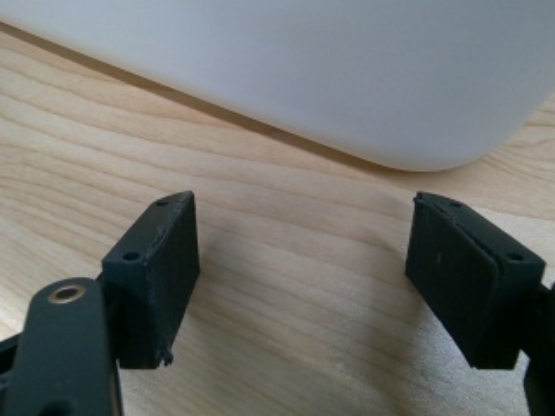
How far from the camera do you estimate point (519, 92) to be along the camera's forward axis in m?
0.084

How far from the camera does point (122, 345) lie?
2.53 inches

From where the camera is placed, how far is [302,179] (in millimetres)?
120

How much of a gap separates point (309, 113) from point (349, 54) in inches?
0.94

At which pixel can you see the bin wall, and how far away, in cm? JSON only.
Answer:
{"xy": [323, 59], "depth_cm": 8.7}

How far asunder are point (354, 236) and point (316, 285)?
19 mm

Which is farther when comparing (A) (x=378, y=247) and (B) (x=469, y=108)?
(A) (x=378, y=247)

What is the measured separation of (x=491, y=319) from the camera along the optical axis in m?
0.061

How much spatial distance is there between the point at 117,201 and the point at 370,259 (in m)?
0.078

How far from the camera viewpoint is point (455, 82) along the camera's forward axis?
8.1 centimetres

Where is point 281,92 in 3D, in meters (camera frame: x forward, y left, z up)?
(0.102, -0.001, 0.031)

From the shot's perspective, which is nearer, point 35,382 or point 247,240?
point 35,382

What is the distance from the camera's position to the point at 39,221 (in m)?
0.112

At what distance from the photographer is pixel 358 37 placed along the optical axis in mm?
79

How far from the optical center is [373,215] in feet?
0.375

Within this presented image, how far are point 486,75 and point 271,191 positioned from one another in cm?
6.4

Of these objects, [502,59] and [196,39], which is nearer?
[502,59]

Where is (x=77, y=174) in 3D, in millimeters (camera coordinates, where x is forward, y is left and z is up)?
(120, 65, 11)
